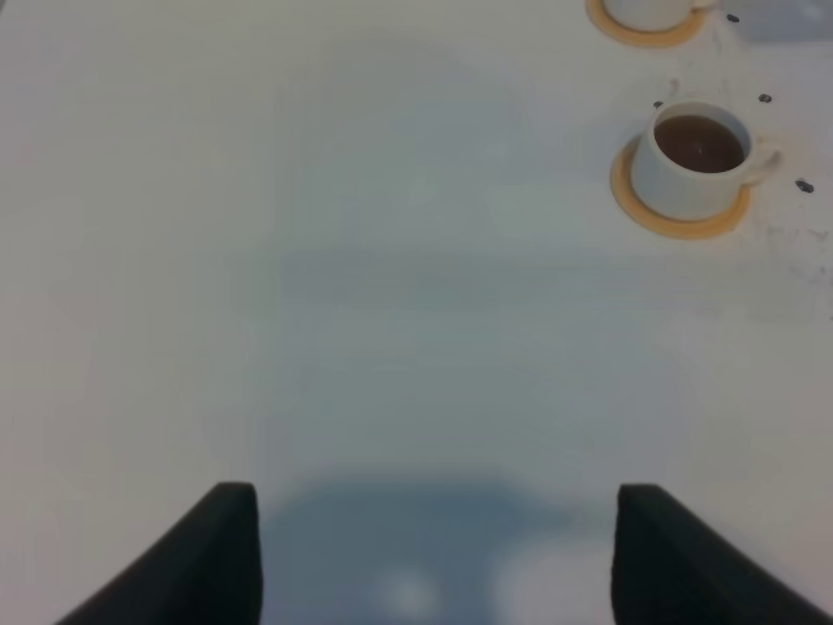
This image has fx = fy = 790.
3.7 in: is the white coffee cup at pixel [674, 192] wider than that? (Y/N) N
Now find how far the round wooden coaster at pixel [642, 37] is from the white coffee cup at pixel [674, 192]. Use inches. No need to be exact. It comes to 6 in.
